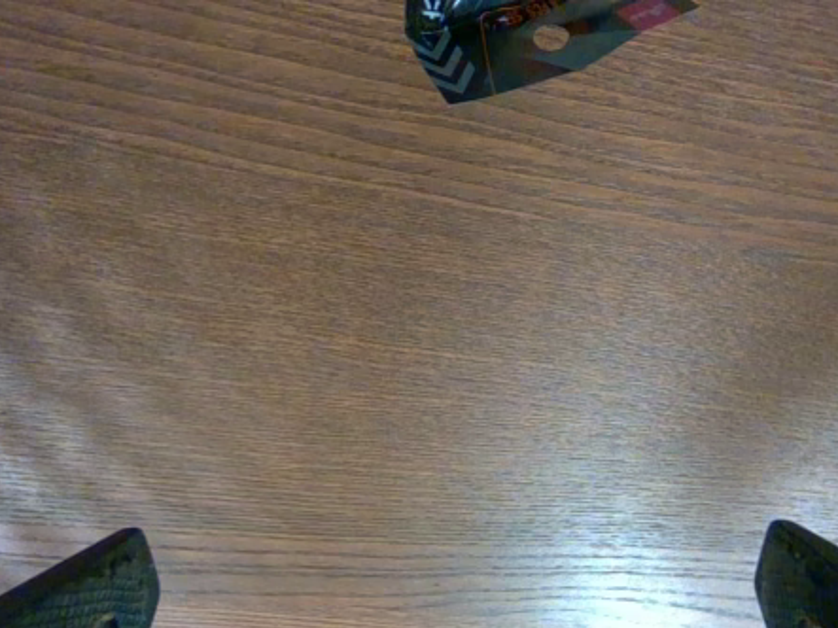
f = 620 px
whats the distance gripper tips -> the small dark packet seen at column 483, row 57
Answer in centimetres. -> 13.5
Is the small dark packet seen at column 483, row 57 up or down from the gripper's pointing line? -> up
